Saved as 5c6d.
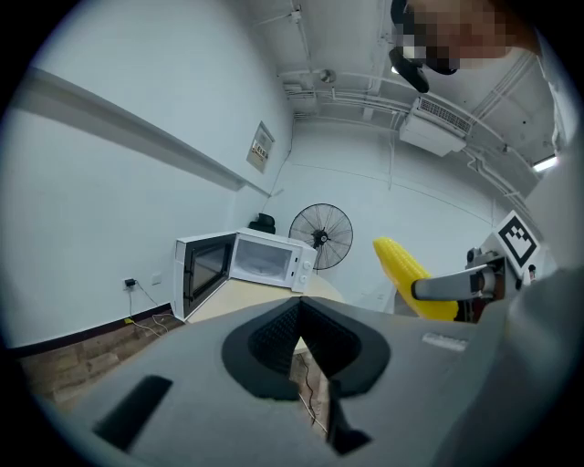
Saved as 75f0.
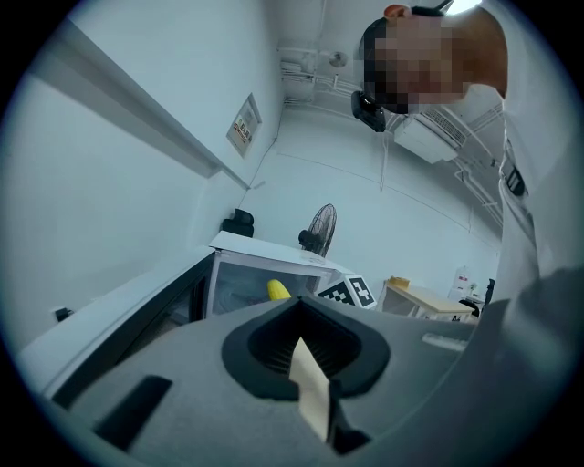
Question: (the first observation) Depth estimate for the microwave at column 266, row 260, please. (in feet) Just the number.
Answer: 3.1

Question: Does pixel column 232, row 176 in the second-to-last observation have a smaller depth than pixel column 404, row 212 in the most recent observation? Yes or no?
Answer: yes

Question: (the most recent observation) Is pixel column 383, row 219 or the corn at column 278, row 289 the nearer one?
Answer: corn at column 278, row 289

